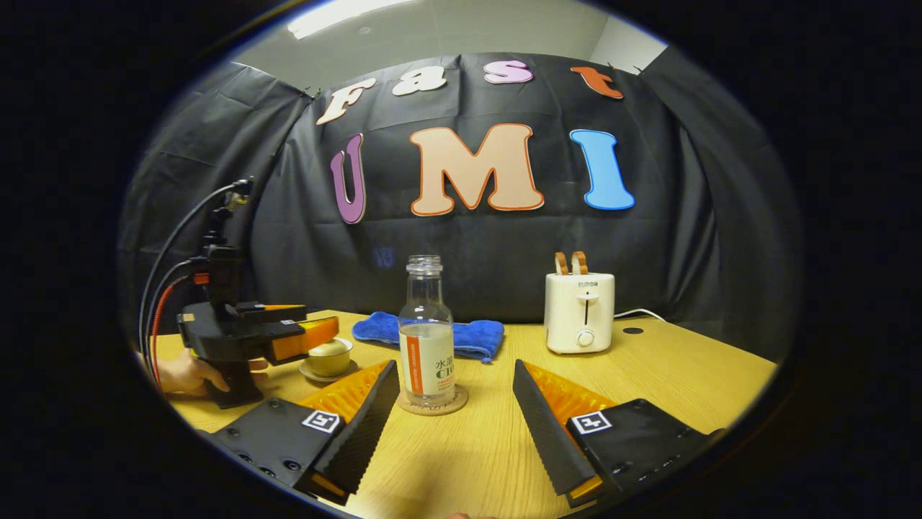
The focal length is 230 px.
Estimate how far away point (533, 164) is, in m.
0.57
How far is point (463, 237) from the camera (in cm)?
62.9
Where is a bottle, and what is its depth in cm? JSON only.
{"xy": [423, 319], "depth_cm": 23.5}
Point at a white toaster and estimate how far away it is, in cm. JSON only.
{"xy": [578, 293], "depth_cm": 36.7}
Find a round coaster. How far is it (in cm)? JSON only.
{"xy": [430, 411], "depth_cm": 22.9}
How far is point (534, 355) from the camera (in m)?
0.41
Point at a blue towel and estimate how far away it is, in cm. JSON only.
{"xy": [478, 336], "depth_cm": 45.8}
